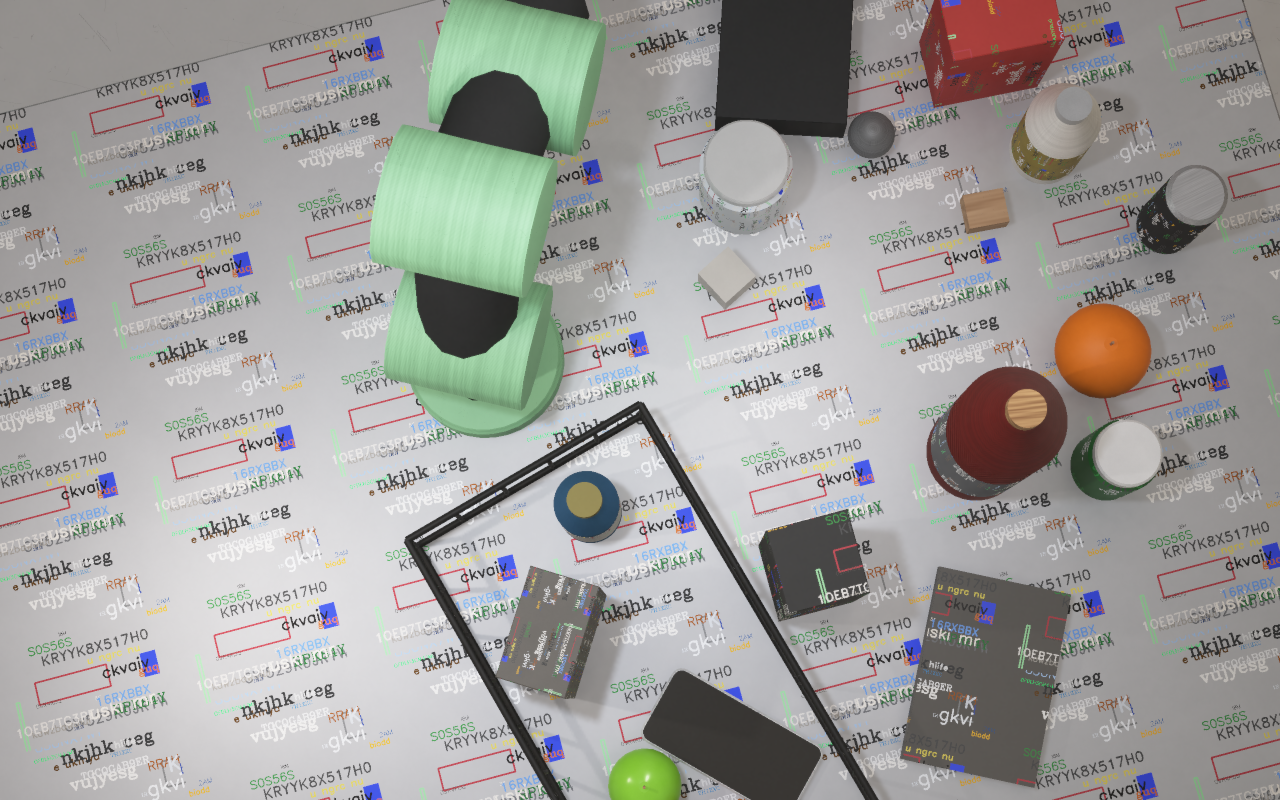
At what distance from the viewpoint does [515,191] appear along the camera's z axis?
1.624m

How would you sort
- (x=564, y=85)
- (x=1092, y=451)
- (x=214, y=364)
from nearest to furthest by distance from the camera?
(x=564, y=85) → (x=1092, y=451) → (x=214, y=364)

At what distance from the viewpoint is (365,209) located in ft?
6.717

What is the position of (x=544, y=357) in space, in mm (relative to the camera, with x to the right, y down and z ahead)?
(-85, -38, 1990)

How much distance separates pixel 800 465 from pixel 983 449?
28.1 cm

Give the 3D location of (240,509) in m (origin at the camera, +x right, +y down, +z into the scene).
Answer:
(-0.361, 0.099, 2.013)

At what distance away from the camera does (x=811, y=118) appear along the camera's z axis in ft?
6.557

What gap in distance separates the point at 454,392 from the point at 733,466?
0.294m

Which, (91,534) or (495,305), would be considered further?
(91,534)

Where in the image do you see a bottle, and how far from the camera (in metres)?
[588,506], 1.880 metres

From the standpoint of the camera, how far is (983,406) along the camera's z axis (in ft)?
5.733

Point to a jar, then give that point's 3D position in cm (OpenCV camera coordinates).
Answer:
(744,177), at (9.0, -19.2, 192.0)

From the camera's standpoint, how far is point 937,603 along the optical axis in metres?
1.974

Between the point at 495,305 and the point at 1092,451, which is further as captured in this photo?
the point at 1092,451

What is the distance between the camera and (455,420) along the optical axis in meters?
1.985

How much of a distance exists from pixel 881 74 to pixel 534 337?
46.1cm

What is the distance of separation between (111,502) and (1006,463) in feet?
2.664

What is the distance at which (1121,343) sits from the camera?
193.9cm

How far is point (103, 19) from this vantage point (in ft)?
9.350
